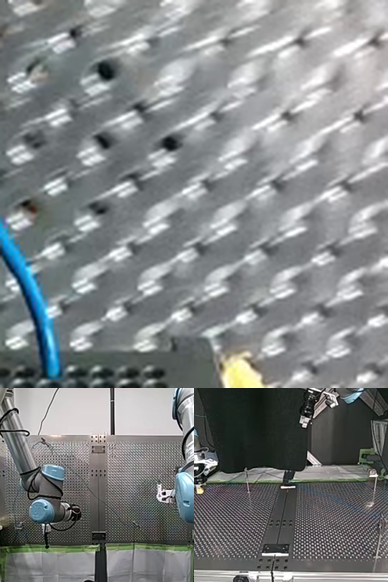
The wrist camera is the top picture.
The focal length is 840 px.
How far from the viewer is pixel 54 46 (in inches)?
9.08

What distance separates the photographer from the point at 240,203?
25.3cm

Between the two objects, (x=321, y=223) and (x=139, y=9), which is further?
(x=321, y=223)

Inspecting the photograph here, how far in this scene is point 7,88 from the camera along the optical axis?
232mm

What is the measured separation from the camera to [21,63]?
23.1 cm

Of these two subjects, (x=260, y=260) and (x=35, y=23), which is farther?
(x=260, y=260)

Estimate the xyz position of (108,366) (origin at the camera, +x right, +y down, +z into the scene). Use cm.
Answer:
(-1.2, 2.5, 12.0)

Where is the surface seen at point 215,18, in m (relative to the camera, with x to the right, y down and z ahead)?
(0.005, -0.046, 0.235)

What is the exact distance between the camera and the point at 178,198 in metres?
0.250

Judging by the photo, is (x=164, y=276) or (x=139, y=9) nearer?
(x=139, y=9)

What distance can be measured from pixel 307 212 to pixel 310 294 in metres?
0.027

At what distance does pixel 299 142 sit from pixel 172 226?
4.3 centimetres

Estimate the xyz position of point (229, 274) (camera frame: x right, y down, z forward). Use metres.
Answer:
(0.011, 0.024, 0.260)

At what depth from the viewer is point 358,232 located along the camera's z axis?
26.1 centimetres

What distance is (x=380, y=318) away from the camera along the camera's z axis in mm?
272

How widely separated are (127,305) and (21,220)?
0.043m

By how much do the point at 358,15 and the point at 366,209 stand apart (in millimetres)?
55

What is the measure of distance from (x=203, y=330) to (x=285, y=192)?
1.96 inches

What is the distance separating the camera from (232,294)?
0.860 ft

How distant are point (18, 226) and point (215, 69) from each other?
0.071m

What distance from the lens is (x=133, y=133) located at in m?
0.242
